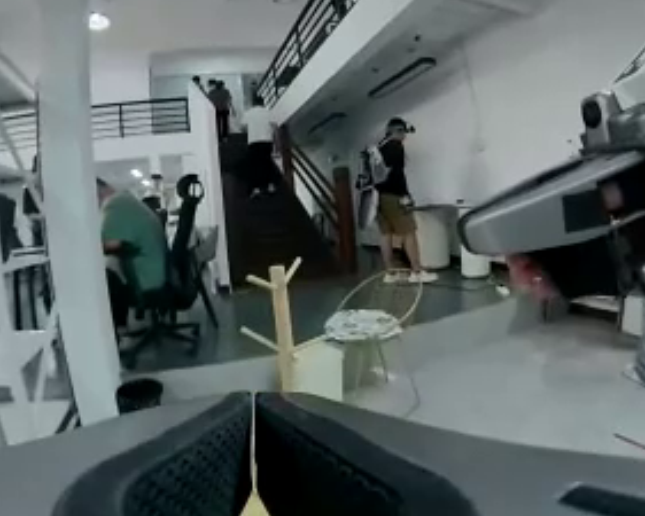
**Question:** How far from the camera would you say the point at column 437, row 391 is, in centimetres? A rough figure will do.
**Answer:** It's about 205 centimetres away.

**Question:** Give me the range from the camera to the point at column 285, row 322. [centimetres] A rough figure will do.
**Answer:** That's 49 centimetres.

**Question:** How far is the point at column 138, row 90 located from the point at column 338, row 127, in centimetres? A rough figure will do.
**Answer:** Around 397 centimetres.

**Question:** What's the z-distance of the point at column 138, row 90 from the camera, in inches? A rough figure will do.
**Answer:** The point at column 138, row 90 sits about 222 inches away.

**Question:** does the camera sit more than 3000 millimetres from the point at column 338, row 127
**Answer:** Yes.

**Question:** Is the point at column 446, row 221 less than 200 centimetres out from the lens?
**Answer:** No.

